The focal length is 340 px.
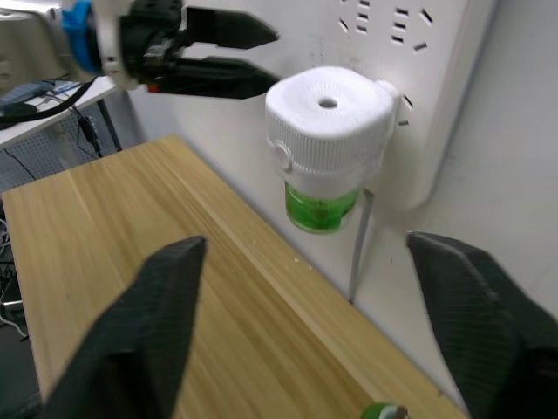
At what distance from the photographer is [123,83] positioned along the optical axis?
234 mm

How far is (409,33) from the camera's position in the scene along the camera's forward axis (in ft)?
0.550

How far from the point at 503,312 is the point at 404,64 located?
149mm

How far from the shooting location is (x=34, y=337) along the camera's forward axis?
1.133 feet

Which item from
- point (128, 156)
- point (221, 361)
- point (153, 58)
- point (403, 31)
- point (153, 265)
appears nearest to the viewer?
point (153, 265)

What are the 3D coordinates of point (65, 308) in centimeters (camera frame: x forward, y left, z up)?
(37.0, 23.5, -10.9)

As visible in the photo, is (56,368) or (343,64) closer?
(343,64)

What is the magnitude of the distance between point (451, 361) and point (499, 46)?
161 millimetres

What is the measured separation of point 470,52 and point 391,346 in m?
0.276

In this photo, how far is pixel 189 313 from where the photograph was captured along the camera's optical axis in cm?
8.3

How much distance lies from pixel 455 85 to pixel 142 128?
85.3cm

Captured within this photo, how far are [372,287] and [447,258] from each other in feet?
0.930

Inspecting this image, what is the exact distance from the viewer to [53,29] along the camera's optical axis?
0.723 feet

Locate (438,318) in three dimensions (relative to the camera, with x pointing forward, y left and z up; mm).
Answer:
(85, -40, -27)

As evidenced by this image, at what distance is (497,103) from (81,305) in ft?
1.378

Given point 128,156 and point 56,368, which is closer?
point 56,368

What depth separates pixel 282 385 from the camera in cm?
30.7

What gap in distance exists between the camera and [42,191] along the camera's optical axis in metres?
0.517

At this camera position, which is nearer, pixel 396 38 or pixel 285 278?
pixel 396 38

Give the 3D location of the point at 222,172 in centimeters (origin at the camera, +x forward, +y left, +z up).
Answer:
(55.2, 9.2, 6.0)

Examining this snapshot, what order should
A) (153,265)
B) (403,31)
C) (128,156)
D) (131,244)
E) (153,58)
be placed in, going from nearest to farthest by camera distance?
1. (153,265)
2. (403,31)
3. (153,58)
4. (131,244)
5. (128,156)

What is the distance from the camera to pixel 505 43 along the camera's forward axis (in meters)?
0.164

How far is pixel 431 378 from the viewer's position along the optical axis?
31.4 cm
